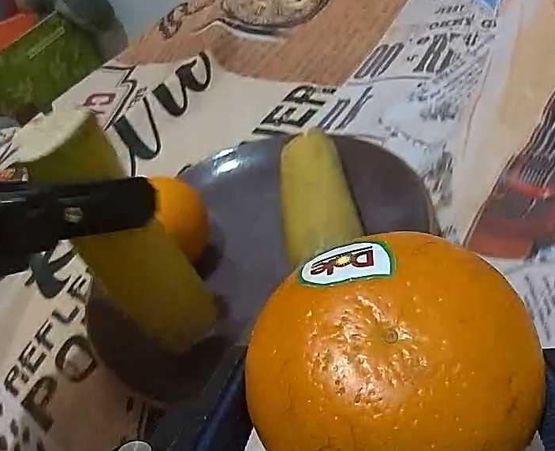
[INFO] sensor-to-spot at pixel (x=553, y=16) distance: 33.2 cm
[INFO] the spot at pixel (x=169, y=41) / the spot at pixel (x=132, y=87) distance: 7.8 cm
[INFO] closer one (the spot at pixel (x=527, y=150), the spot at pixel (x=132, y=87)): the spot at pixel (x=527, y=150)
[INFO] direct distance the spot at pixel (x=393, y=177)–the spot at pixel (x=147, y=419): 17.7 cm
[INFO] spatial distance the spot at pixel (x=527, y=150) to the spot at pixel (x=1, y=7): 159.2 cm
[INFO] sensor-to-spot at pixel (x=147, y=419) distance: 21.4 cm
